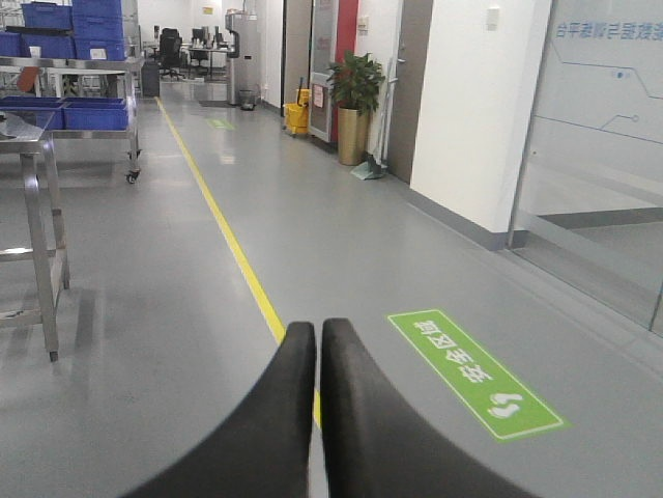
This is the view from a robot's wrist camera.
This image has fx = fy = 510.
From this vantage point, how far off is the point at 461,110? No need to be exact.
3.2 meters
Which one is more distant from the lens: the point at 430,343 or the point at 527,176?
the point at 527,176
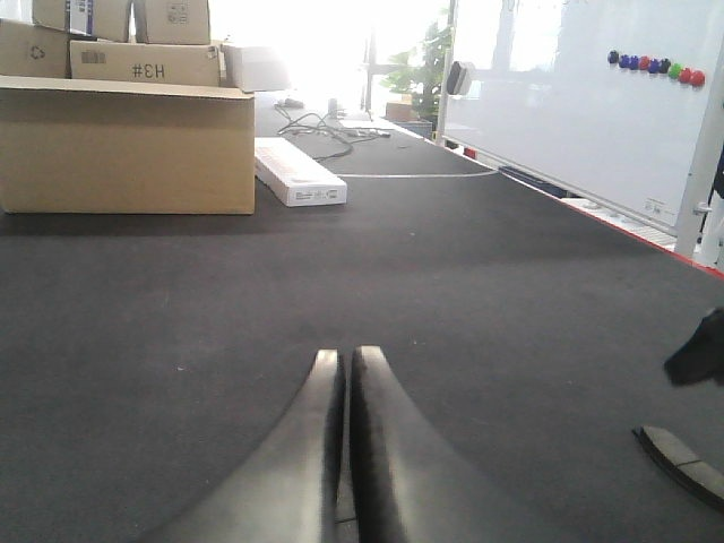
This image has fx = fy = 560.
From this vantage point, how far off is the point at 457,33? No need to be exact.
2.0 meters
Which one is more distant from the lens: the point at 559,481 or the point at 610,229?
the point at 610,229
